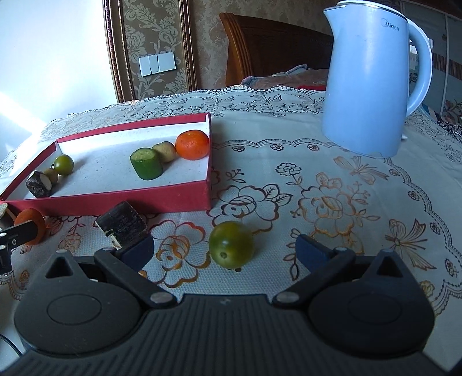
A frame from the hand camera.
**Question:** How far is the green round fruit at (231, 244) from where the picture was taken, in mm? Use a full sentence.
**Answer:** Along the camera's viewing axis, the green round fruit at (231, 244) is 136 millimeters out.

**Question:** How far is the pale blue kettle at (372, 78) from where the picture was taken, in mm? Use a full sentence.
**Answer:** Along the camera's viewing axis, the pale blue kettle at (372, 78) is 215 millimeters out.

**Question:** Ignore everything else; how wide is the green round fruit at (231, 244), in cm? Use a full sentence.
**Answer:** The green round fruit at (231, 244) is approximately 3.1 centimeters in width.

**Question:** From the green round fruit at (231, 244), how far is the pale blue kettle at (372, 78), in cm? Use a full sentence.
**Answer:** From the green round fruit at (231, 244) to the pale blue kettle at (372, 78) it is 27.9 centimeters.

